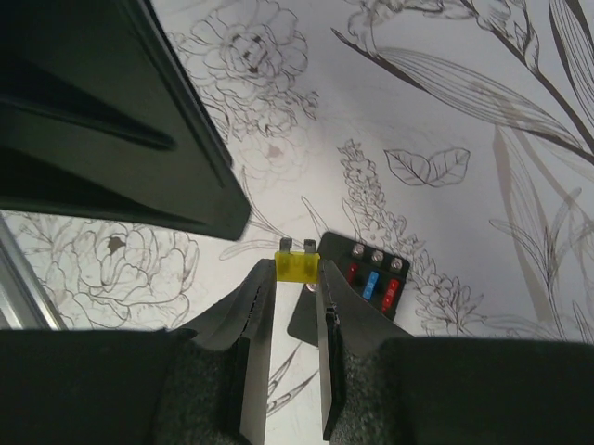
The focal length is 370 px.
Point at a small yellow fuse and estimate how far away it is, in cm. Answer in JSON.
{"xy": [295, 266], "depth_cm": 14.7}
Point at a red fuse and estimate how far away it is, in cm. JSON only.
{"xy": [393, 287], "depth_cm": 25.1}
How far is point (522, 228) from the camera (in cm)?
27.5
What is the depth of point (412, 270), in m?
0.279
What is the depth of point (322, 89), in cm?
30.6
